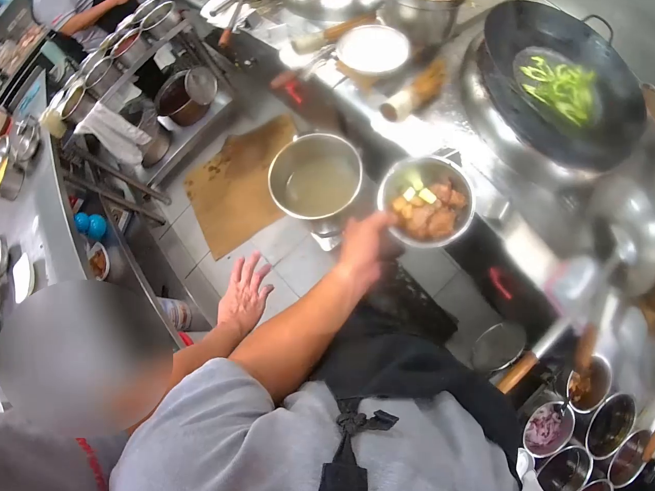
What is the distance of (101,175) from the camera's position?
130.8cm

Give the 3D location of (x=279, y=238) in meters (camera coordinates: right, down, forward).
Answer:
(-0.228, -0.035, 1.484)

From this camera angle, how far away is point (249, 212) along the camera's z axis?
151.8cm

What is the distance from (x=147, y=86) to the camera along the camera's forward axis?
1575 mm

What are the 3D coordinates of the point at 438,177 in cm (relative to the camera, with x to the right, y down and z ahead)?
(19.4, -12.2, 52.9)

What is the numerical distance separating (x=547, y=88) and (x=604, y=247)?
387 mm

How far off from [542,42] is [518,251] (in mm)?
579

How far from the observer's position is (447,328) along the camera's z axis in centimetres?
132.1

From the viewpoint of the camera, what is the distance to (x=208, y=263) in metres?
1.601

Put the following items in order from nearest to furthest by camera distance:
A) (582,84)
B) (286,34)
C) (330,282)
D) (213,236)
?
(330,282), (582,84), (286,34), (213,236)

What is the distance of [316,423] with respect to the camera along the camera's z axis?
0.197 m

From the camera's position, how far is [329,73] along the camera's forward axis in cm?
72.9

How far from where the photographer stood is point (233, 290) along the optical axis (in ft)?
2.040

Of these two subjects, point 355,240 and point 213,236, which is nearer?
point 355,240

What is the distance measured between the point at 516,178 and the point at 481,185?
0.470ft

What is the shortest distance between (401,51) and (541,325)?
78.7 centimetres

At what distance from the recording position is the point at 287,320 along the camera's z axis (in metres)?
0.392

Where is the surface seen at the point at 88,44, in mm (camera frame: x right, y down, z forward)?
(-1180, -991, 968)

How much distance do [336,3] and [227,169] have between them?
3.483 feet

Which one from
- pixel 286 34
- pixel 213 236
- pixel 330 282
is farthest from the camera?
pixel 213 236

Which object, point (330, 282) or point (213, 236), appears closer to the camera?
point (330, 282)

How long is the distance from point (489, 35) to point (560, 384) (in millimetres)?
814

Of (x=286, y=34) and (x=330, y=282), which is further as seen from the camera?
(x=286, y=34)
